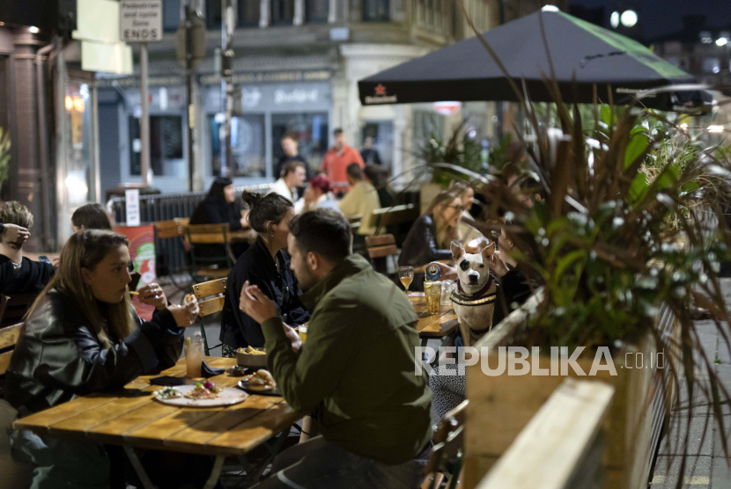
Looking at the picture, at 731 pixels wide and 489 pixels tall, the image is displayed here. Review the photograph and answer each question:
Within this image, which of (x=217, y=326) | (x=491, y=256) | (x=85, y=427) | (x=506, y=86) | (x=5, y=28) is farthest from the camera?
(x=5, y=28)

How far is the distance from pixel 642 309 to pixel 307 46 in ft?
151

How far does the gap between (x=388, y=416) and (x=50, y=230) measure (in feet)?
66.7

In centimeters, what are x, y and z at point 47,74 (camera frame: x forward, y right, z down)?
(2509, -501, -268)

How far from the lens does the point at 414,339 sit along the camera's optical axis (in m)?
6.03

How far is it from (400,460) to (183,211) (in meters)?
19.4

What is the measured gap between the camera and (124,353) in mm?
6352

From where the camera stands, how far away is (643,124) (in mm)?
8937

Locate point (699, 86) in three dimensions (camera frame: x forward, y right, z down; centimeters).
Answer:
(468, 98, -46)

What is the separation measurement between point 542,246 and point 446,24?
176 ft

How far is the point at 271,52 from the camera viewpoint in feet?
167

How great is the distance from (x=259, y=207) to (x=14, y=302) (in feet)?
6.32

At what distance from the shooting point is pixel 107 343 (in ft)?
21.6

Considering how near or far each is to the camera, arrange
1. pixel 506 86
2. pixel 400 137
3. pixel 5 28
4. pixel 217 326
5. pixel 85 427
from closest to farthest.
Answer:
pixel 85 427, pixel 506 86, pixel 217 326, pixel 5 28, pixel 400 137

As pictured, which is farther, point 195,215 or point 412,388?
point 195,215

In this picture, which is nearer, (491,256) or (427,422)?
(427,422)

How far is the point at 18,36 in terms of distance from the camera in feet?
78.3

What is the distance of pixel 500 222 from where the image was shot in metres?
4.95

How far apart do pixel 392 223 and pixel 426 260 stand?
8.12 m

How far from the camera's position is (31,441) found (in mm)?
6145

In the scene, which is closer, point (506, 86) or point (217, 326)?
point (506, 86)

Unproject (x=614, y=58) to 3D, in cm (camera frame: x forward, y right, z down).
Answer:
(1376, 215, -161)

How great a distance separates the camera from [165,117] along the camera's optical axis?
54.0m
